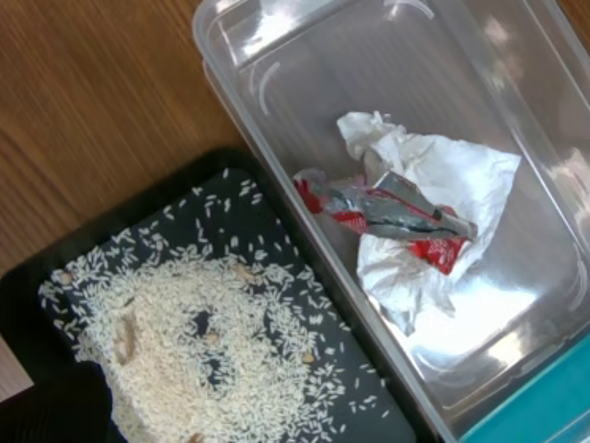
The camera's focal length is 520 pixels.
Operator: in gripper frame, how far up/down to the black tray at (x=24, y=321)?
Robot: 14.3 centimetres down
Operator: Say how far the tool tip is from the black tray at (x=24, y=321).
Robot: approx 33.1 centimetres
